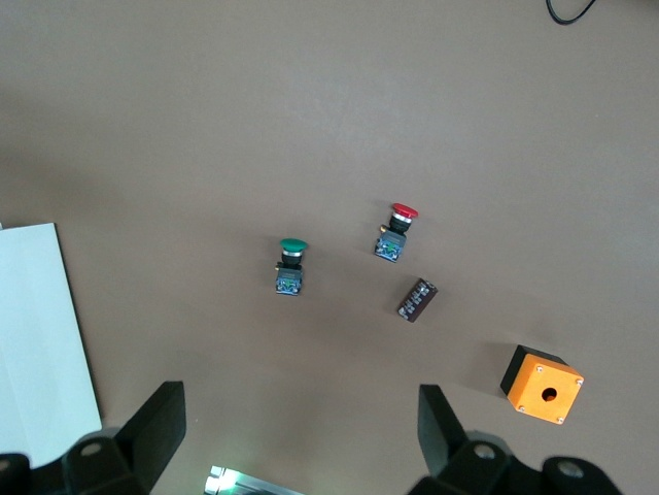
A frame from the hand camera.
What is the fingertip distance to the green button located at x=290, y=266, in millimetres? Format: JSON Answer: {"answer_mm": 423}
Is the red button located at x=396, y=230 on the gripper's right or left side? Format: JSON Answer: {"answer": "right"}
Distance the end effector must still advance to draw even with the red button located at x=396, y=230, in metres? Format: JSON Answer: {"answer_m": 0.409}
